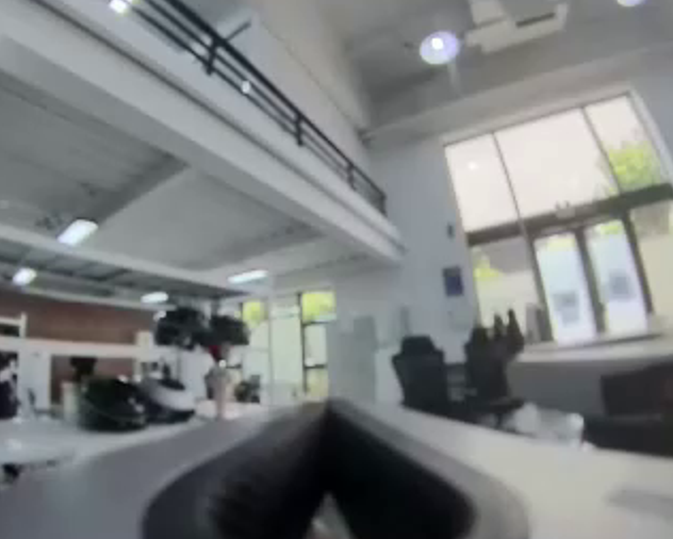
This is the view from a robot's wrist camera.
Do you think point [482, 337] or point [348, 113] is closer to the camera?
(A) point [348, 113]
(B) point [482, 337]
B

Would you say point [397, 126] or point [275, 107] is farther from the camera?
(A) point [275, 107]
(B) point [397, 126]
B

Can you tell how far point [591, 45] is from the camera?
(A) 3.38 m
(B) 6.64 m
A

